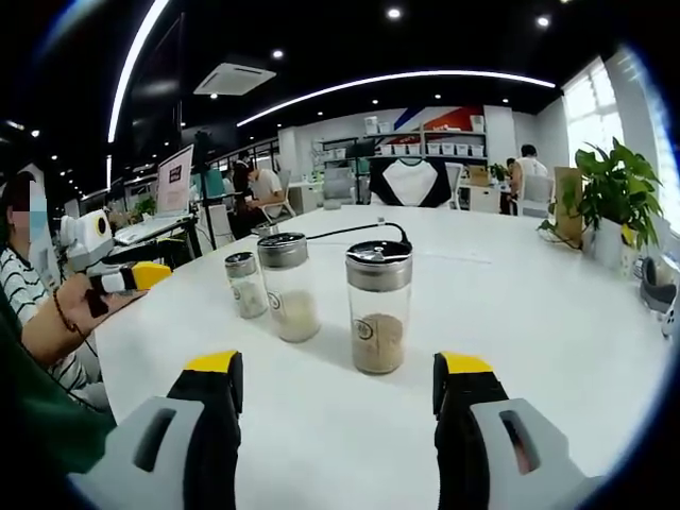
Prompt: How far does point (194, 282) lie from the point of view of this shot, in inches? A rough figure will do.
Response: Roughly 17 in

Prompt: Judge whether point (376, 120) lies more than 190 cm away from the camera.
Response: Yep

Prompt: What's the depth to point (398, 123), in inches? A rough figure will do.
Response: Roughly 177 in

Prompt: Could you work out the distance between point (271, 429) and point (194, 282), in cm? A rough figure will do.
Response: Roughly 40 cm

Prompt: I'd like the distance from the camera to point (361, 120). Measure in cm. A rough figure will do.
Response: Roughly 480 cm

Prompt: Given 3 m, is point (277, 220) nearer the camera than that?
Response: Yep

